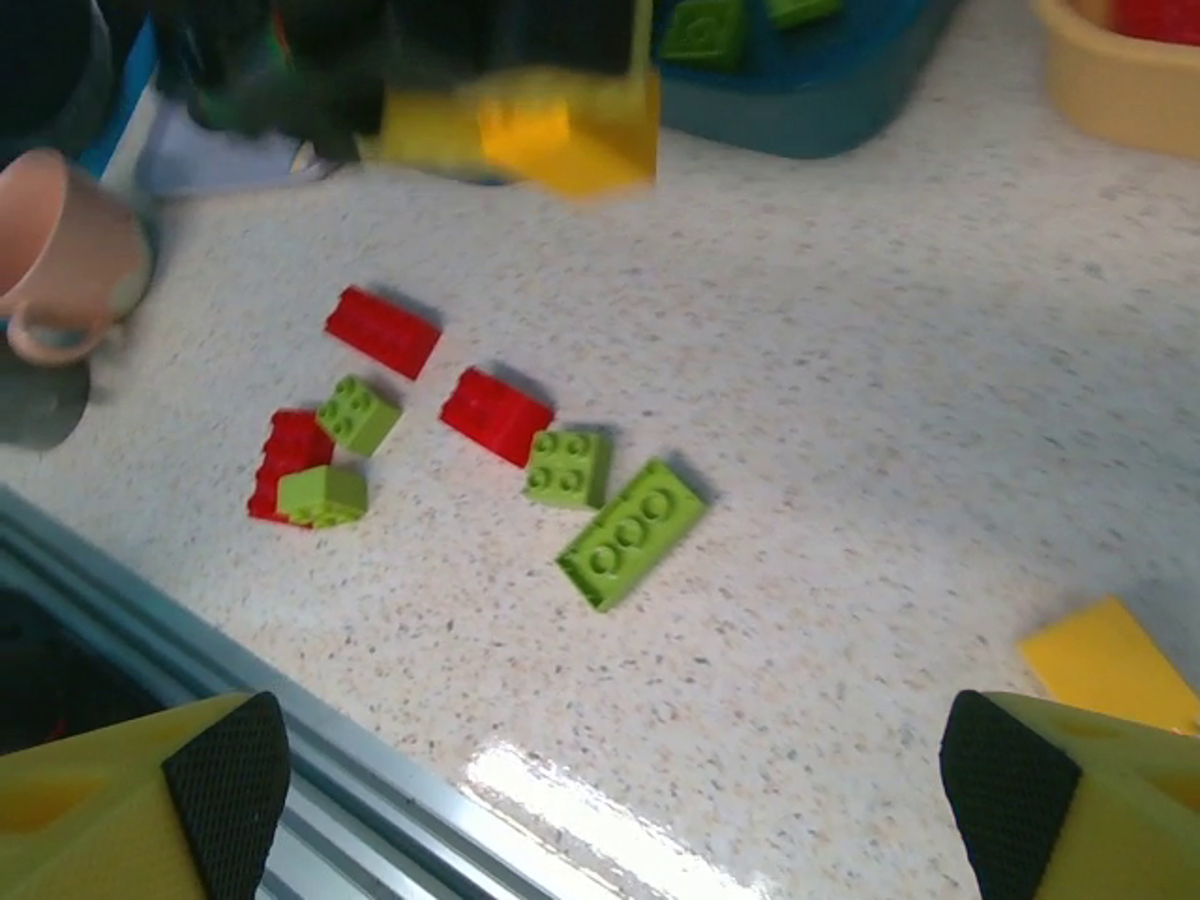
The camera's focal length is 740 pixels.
In the picture, is the green brick seen at column 657, row 510 further left or further right than the light orange plastic tub seen at column 1127, row 92? left
From this view, does the green brick seen at column 657, row 510 appear narrower than 1.4 centimeters? Write 1 for yes and 0 for no. 0
The light orange plastic tub seen at column 1127, row 92 doesn't move. Which direction in the frame, up or down, does the green brick seen at column 657, row 510 have to travel to reach it? up
